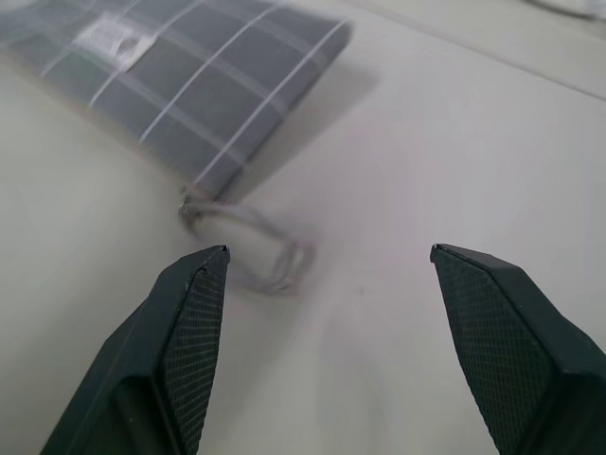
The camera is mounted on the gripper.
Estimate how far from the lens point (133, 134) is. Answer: around 194 millimetres
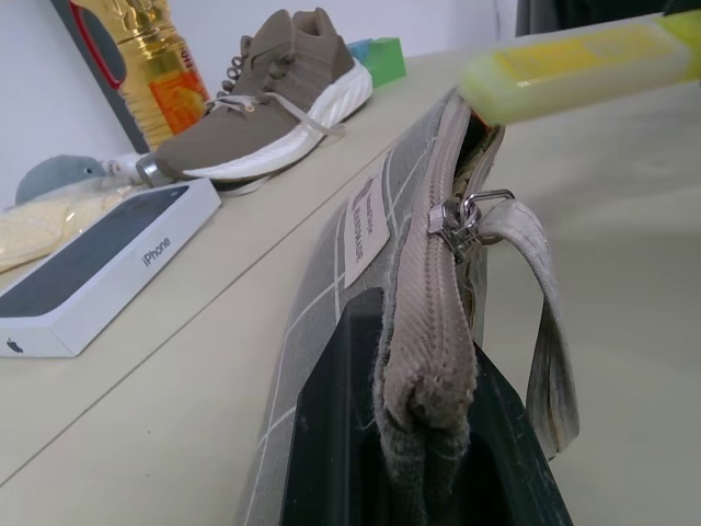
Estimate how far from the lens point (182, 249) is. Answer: around 326 millimetres
